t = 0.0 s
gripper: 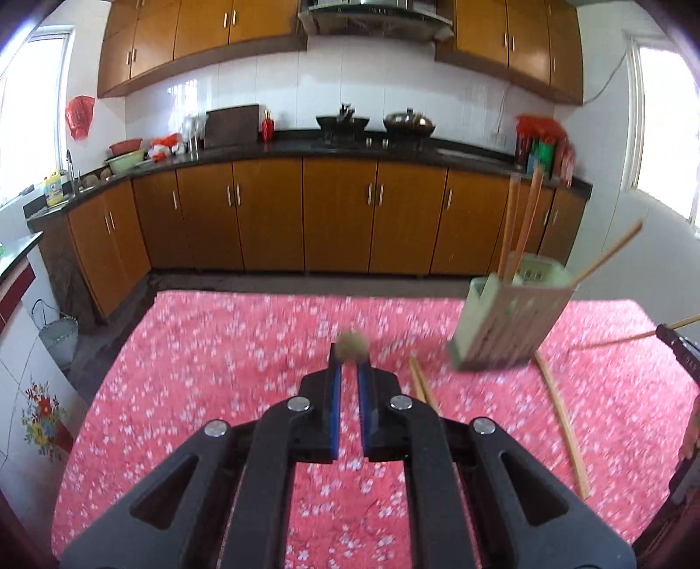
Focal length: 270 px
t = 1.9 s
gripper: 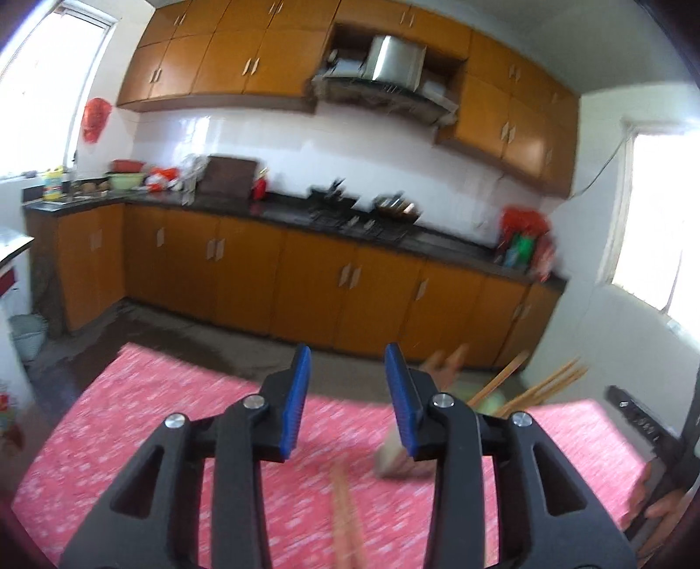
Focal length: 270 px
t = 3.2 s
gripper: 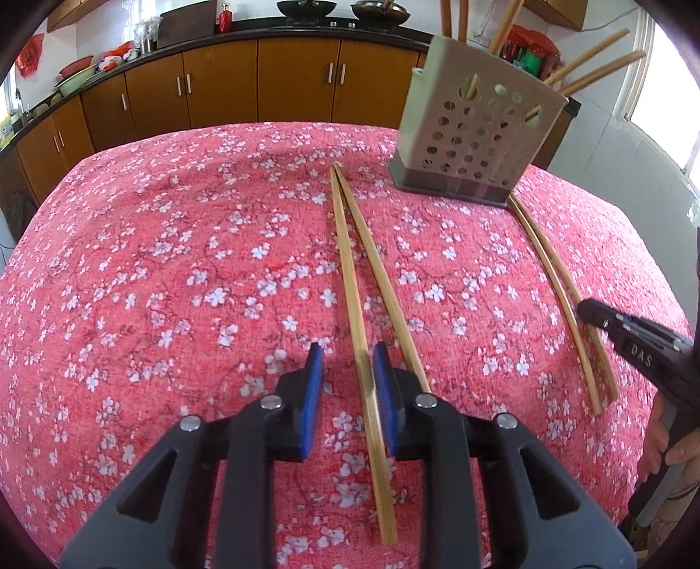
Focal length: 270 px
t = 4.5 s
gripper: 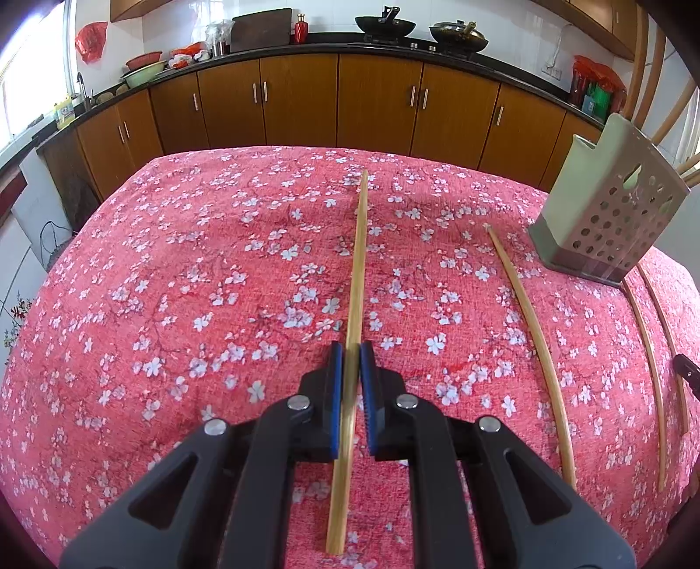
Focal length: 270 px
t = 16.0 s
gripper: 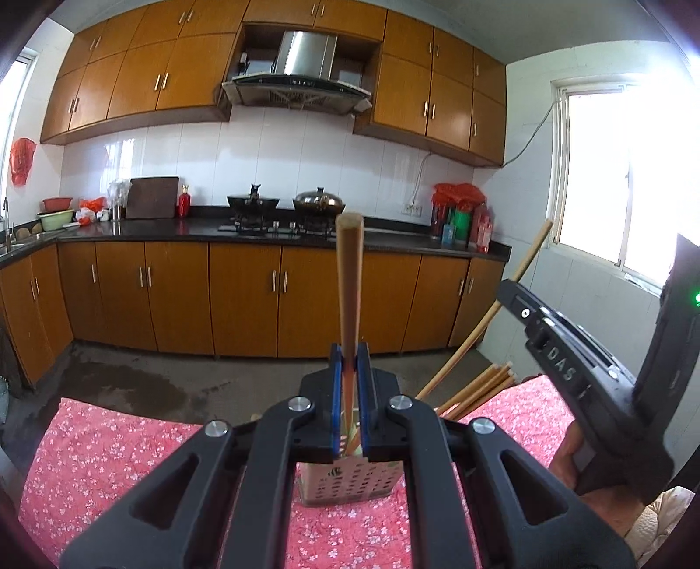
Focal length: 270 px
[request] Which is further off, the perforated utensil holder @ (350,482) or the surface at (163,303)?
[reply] The surface at (163,303).
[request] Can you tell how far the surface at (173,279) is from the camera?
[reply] It's 118.2 cm away.
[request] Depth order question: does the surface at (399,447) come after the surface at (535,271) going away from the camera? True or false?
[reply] False
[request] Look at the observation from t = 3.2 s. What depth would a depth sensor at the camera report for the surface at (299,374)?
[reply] I'd estimate 9.1 cm.
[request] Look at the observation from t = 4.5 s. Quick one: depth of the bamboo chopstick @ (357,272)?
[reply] It's roughly 15.5 cm from the lens.
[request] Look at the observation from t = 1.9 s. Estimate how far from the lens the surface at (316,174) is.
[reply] 175.3 cm from the camera.
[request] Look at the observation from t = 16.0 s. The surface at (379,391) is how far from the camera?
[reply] The camera is 8.6 cm from the surface at (379,391).
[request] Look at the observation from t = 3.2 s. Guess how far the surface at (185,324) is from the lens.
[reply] Approximately 12.6 cm.
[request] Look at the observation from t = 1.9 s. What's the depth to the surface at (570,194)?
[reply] About 145.9 cm.
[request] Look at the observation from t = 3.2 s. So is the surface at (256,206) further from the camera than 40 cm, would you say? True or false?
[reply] False
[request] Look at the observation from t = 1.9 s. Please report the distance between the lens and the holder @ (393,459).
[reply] 28.1 cm or so.
